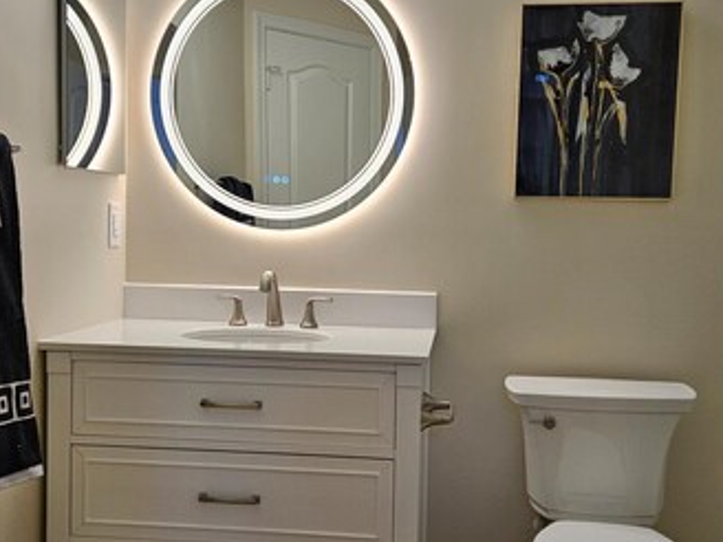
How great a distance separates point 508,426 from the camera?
2.38 m

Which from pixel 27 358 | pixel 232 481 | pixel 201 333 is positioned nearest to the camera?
pixel 27 358

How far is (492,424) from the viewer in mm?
2389

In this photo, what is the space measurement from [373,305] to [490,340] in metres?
0.33

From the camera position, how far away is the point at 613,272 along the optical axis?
2.31 meters

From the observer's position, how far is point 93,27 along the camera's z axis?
2207mm

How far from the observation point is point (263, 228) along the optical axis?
2.45m

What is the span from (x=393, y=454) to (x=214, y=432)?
1.30 feet

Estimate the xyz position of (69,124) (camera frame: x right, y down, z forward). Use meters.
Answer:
(-0.69, -0.35, 2.07)

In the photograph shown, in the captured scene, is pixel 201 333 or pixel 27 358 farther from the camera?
pixel 201 333

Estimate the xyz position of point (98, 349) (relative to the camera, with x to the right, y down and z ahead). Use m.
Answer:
(-0.59, 0.17, 1.94)

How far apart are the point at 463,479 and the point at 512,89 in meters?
1.07

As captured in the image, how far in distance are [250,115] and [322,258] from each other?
1.49ft

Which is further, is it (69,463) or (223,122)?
(223,122)

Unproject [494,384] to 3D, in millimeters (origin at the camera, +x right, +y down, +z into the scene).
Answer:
(365, 311, 2381)

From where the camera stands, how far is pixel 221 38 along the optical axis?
2.46 m

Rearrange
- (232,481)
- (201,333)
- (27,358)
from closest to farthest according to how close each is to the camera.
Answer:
1. (27,358)
2. (232,481)
3. (201,333)

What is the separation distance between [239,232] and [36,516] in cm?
91

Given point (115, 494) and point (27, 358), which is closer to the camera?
point (27, 358)

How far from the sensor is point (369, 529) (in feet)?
6.20

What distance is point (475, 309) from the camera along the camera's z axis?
237 centimetres

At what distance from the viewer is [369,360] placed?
187 cm

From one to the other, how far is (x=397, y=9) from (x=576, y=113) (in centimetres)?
56
